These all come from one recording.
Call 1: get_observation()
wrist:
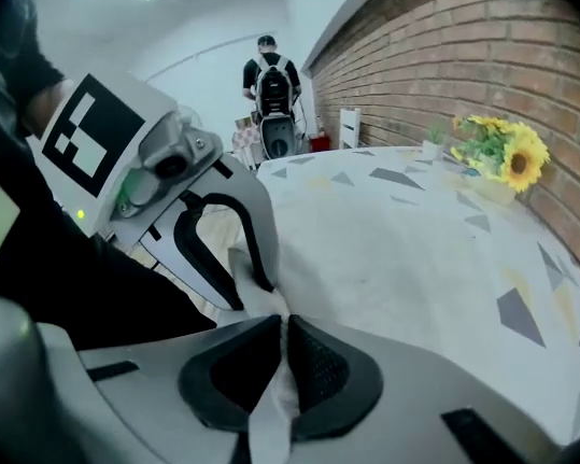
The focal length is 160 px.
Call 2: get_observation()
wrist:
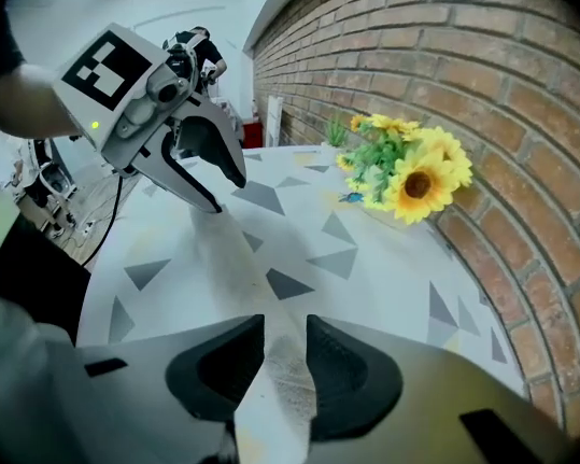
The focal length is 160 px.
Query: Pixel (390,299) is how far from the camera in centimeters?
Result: 17.3 cm
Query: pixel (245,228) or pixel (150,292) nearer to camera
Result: pixel (150,292)
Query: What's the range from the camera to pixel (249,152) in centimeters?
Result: 44.1 cm
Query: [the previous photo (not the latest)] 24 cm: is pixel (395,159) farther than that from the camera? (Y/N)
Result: Y
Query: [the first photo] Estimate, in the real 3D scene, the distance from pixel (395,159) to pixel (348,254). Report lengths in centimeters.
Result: 37.8 cm
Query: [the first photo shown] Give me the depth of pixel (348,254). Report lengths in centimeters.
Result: 17.4 cm
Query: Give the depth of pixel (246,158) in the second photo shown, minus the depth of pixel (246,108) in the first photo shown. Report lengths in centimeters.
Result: -178.7 cm
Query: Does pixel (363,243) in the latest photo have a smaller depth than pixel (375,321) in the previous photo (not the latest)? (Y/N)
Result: N
